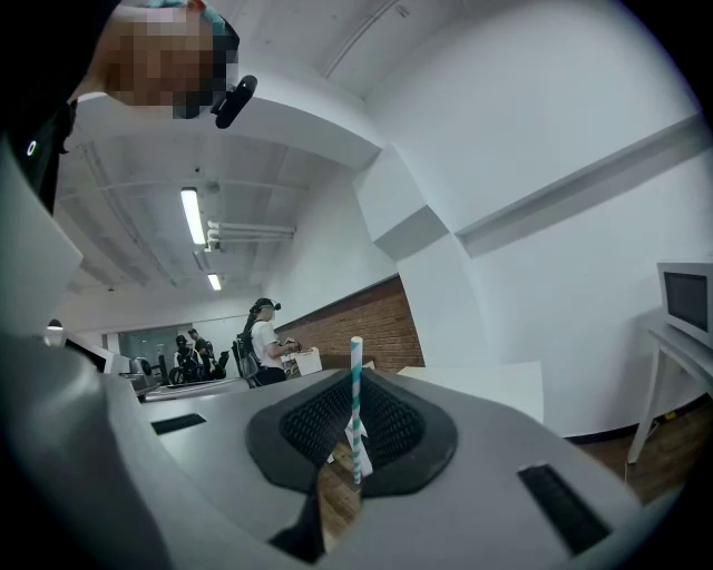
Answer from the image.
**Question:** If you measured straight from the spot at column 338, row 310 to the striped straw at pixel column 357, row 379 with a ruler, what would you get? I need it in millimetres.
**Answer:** My estimate is 1968 millimetres.

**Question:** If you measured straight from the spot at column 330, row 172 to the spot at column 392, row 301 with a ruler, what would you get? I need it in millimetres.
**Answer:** My estimate is 1597 millimetres.

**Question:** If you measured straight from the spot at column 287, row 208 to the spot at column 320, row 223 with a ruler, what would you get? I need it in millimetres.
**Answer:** My estimate is 961 millimetres.

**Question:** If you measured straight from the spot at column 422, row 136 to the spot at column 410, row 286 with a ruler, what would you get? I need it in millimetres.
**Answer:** My estimate is 1005 millimetres.

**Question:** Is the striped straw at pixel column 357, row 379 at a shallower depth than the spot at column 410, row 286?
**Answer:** yes

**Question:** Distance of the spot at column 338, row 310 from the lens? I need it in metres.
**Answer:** Approximately 2.033 metres.

